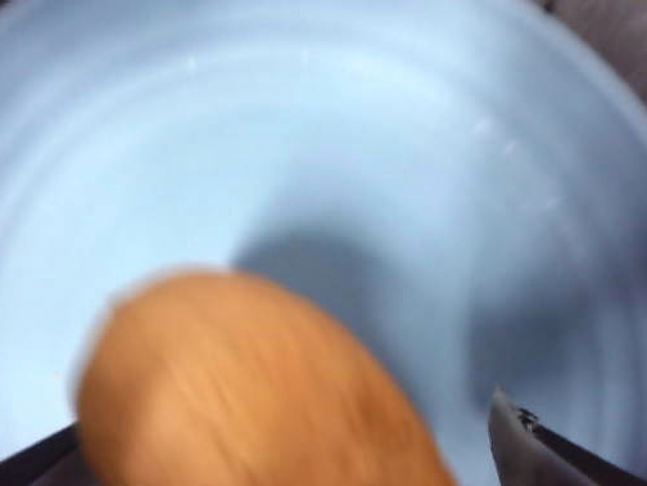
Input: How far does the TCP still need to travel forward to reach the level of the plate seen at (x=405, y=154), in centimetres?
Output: Around 2.4 cm to go.
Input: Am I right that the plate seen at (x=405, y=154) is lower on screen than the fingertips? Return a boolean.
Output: False.
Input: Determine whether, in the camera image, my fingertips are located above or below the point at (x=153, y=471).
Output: In the camera image, the fingertips are above the point at (x=153, y=471).
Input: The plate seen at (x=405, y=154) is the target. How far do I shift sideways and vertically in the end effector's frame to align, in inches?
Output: The gripper should go 0.9 in right and 2.2 in up.
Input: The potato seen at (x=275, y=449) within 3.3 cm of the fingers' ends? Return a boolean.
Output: false
